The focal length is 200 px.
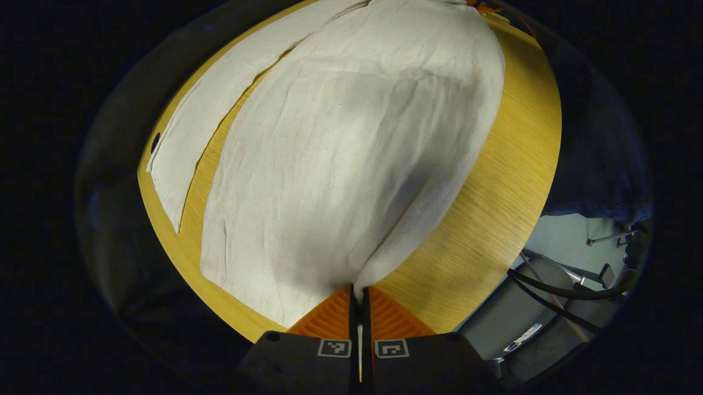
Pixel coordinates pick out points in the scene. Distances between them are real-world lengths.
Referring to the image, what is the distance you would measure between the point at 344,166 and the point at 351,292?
97mm

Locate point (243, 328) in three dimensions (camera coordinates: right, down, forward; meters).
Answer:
(-0.124, 0.160, 0.142)

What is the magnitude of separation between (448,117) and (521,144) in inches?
2.58

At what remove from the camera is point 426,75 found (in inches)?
4.74

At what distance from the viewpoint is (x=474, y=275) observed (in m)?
0.106

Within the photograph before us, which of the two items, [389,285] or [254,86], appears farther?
[254,86]

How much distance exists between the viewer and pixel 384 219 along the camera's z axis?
122 millimetres

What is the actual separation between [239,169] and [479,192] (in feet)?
0.620

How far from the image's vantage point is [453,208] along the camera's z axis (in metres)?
0.113

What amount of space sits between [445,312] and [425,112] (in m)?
0.168

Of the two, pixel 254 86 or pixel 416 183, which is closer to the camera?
pixel 416 183

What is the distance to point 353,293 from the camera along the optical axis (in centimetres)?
11.8

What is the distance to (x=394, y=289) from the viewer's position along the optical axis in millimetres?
117

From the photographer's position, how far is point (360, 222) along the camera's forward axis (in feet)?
0.410

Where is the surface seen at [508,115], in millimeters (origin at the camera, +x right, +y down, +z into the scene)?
(123, -79, 104)

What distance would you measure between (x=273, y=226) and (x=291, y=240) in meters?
0.019

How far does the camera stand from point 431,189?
0.117 meters

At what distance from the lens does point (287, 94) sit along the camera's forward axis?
0.473 ft

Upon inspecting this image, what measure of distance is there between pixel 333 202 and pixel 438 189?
0.230 feet

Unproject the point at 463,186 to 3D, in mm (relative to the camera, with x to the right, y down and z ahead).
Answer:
(73, -9, 113)
